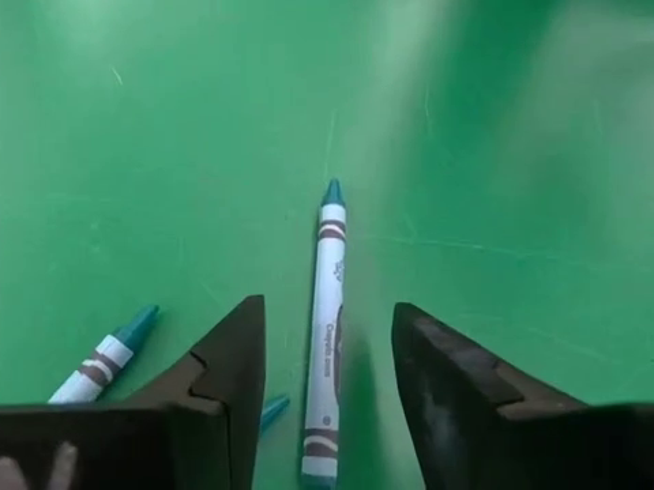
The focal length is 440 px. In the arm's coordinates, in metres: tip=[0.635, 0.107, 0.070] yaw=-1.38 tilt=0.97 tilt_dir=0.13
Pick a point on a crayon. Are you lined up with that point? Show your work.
Crayon: pixel (326, 351)
Spot straight below the gripper: (320, 345)
Gap right in the image ≈ 0.001 m
Gap up in the image ≈ -0.002 m
Image right, in the arm's axes = (cos(yaw), sin(yaw)) = (cos(-1.38), sin(-1.38)) = (0.190, -0.982)
Image up, in the arm's axes = (-sin(yaw), cos(yaw)) = (0.982, 0.190)
Move = gap right × image right + gap up × image up = 0.001 × (0.190, -0.982) + (-0.002) × (0.982, 0.190) = (-0.002, -0.001) m
Goal = tip + move = (0.635, 0.107) + (-0.002, -0.001) = (0.633, 0.106) m
Length of the move = √((-0.002)² + (-0.001)²) = 0.002 m
Lined up (within 0.02 m)? 0.002 < 0.02, so yes
